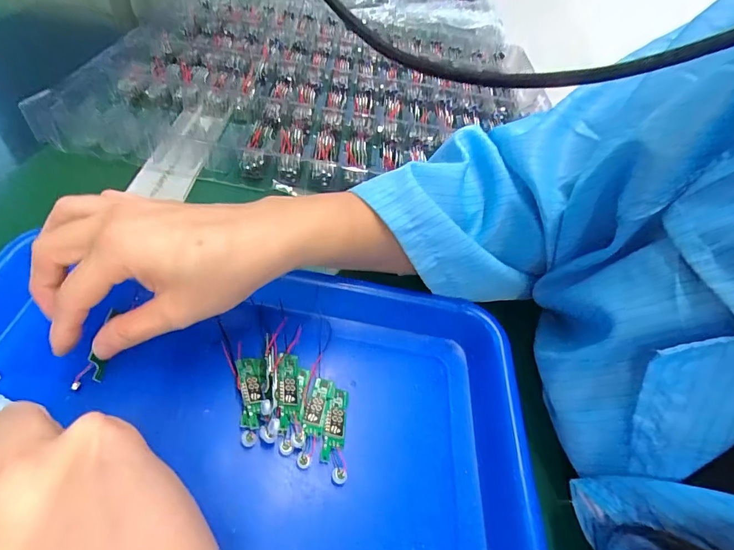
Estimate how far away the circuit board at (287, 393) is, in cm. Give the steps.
Endpoints: (286, 353), (285, 432)
Real size ≈ 4.6 cm
Apparent size = √((286 − 285)² + (432 − 353)²) = 79 px
Focal length ≈ 390 px
Distance = focal length × real size / apparent size = 390 × 4.6 / 79 = 22.7 cm
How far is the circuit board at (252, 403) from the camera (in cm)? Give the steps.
Endpoints: (248, 357), (253, 445)
Real size ≈ 5.1 cm
Apparent size = √((253 − 248)² + (445 − 357)²) = 88 px
Distance = focal length × real size / apparent size = 390 × 5.1 / 88 = 22.6 cm
